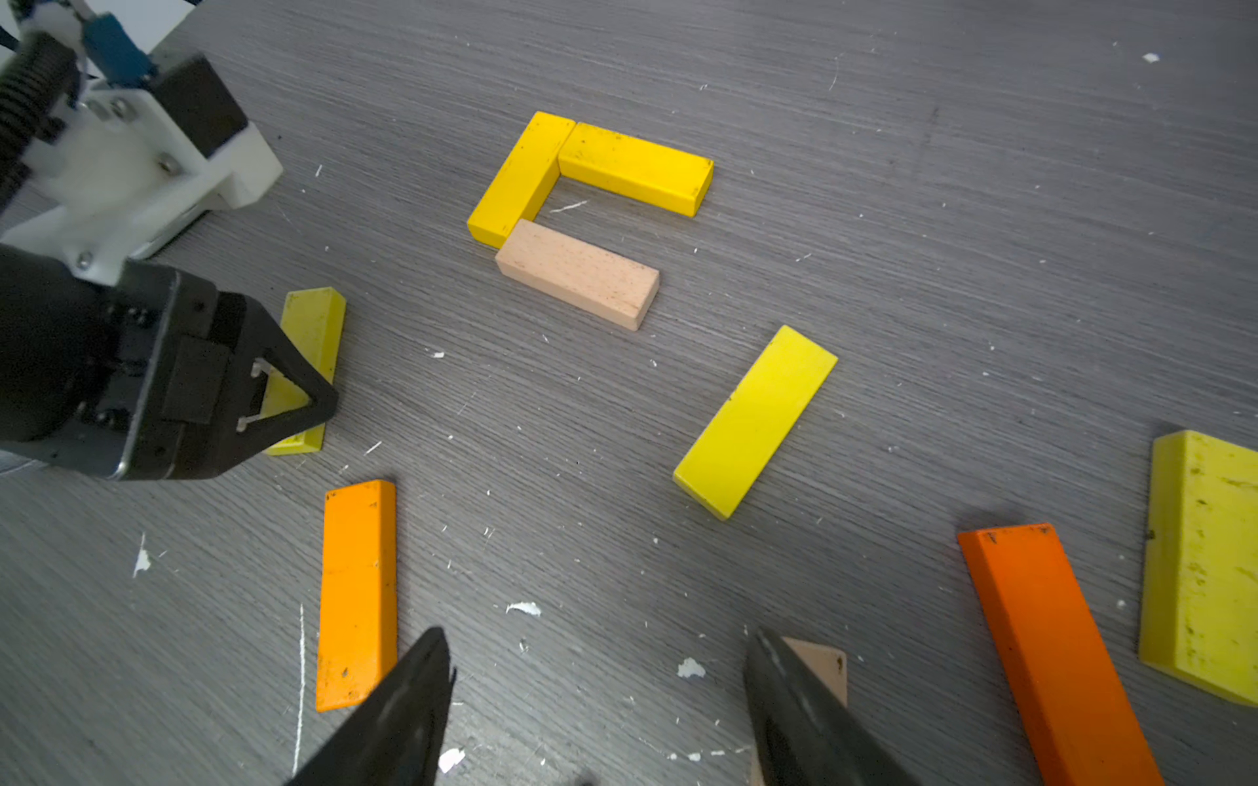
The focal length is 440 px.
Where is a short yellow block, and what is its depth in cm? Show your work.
Position in the image: (639, 170)
Endpoints: (562, 148), (707, 190)
Size in pixels = sqrt((707 - 562)^2 + (190 - 148)^2) = 151 px
Physical size: about 9.2 cm
Depth = focal length * physical size / size in pixels = 440 * 9.2 / 151 = 26.8 cm
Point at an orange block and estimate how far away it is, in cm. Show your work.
Position in the image: (360, 511)
Endpoints: (321, 594), (396, 598)
Size in pixels = sqrt((396 - 321)^2 + (598 - 594)^2) = 75 px
Physical size: about 3.3 cm
Depth = focal length * physical size / size in pixels = 440 * 3.3 / 75 = 19.4 cm
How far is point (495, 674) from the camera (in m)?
0.19
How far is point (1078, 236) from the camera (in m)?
0.23
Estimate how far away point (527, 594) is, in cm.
20.1
